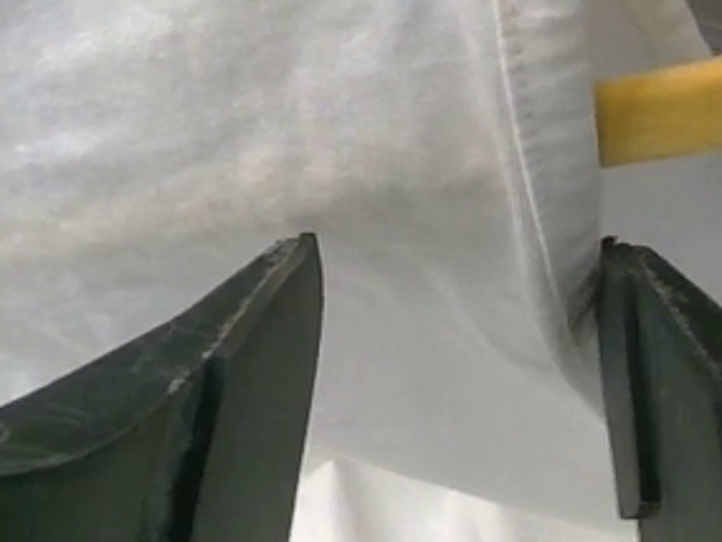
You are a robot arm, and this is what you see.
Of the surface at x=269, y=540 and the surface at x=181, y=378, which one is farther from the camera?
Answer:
The surface at x=269, y=540
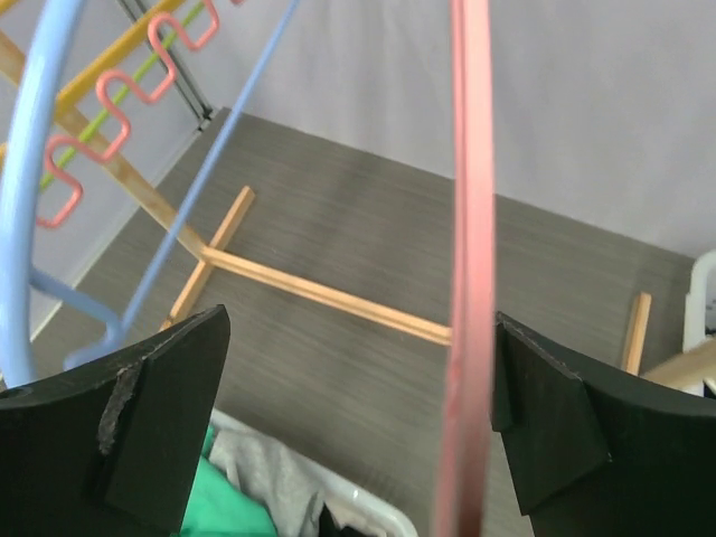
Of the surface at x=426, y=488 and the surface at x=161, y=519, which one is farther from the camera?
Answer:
The surface at x=426, y=488
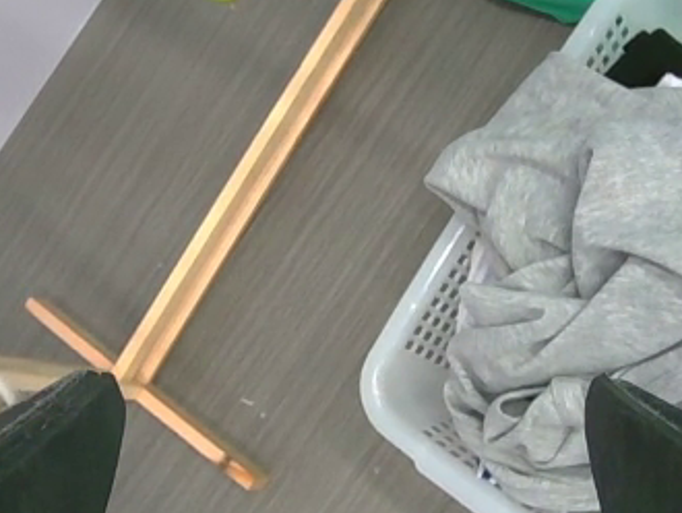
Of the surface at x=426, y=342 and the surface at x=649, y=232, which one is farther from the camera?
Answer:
The surface at x=426, y=342
